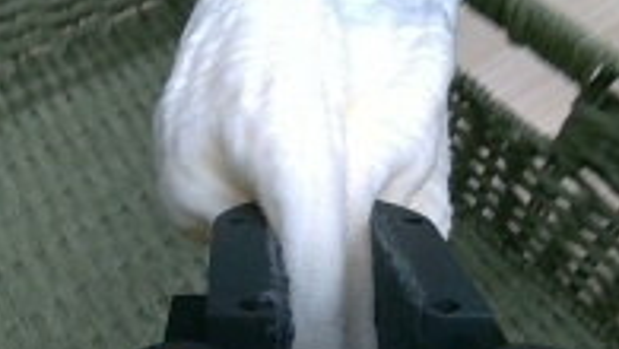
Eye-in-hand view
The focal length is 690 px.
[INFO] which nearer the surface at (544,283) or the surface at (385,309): The surface at (385,309)
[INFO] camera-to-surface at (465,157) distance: 29.8 cm
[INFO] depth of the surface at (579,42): 22.1 cm
